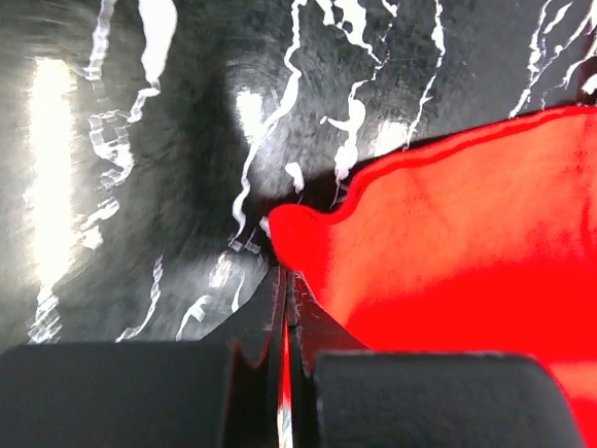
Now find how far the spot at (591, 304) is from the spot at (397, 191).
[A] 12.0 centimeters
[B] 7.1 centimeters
[A]
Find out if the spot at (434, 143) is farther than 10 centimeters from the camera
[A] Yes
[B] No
[A]
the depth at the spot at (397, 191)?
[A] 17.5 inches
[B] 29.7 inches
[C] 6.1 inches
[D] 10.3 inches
[C]
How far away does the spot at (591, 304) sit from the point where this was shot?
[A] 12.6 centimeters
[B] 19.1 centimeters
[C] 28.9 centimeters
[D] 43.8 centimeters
[B]
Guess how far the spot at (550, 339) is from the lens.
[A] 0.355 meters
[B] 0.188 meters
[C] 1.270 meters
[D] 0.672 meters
[B]
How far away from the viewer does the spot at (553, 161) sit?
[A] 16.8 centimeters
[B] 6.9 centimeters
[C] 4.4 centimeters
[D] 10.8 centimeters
[A]
